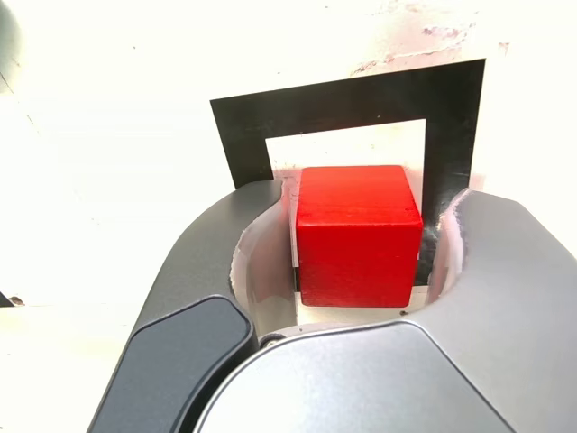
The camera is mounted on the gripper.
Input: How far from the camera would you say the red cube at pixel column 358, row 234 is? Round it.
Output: Looks like 11 centimetres.
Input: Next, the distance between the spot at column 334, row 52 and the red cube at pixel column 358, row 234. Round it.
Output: Roughly 6 centimetres.
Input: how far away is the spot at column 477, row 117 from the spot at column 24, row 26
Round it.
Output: Somewhere around 17 centimetres.
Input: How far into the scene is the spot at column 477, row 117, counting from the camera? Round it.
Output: Estimated at 13 centimetres.
